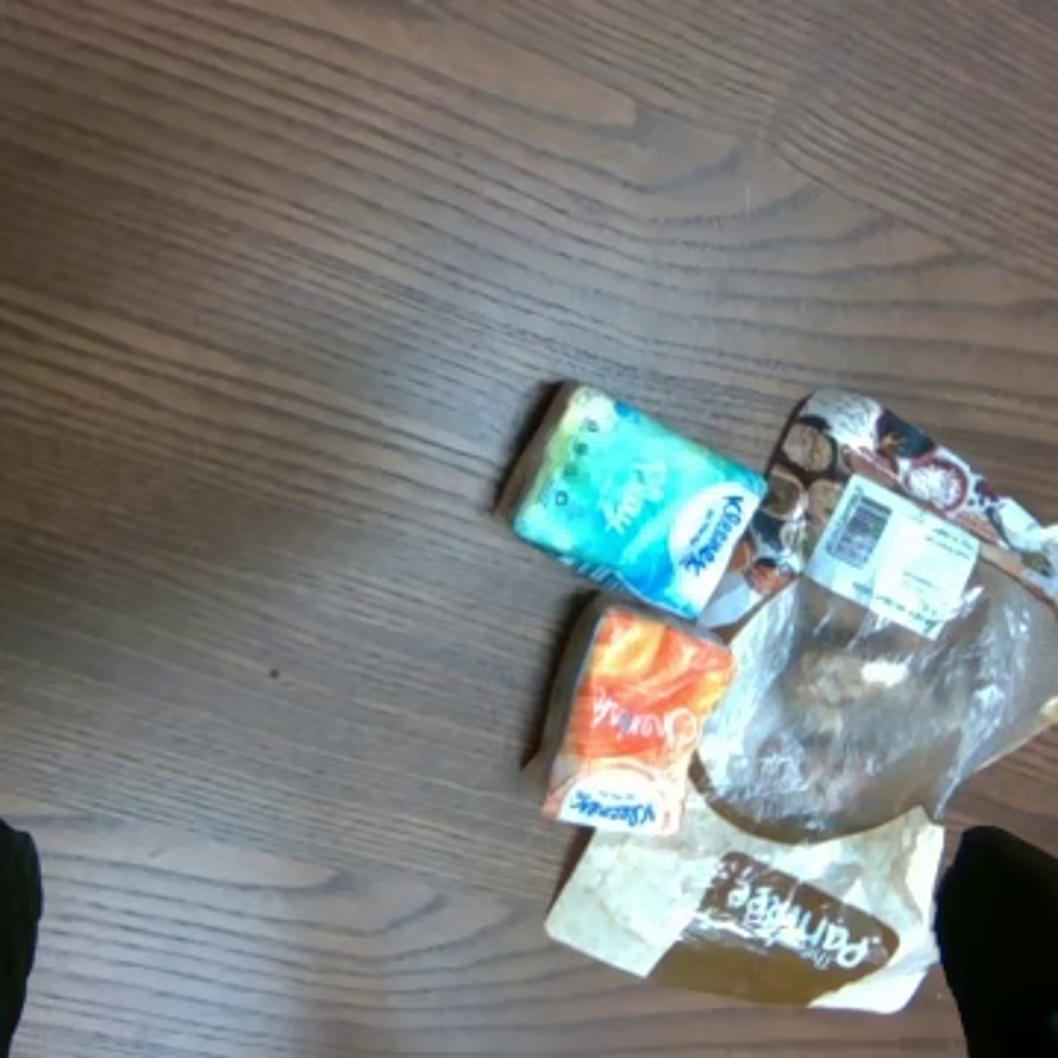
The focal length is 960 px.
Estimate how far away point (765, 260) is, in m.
0.330
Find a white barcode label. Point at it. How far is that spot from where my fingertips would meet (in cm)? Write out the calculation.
Where the fingertips would meet: pixel (471, 869), depth ≈ 9.5 cm
White barcode label: pixel (897, 556), depth ≈ 32.6 cm
Forward = object depth - fingertip depth = 32.6 - 9.5 = 23.1 cm
Right of the fingertips ≈ 14.4 cm
Down from the fingertips ≈ -2.5 cm
Total distance = sqrt(forward^2 + right^2 + down^2) = sqrt(23.1^2 + 14.4^2 + (-2.5)^2) = 27.3 cm
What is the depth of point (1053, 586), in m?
0.332
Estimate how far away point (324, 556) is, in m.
0.320
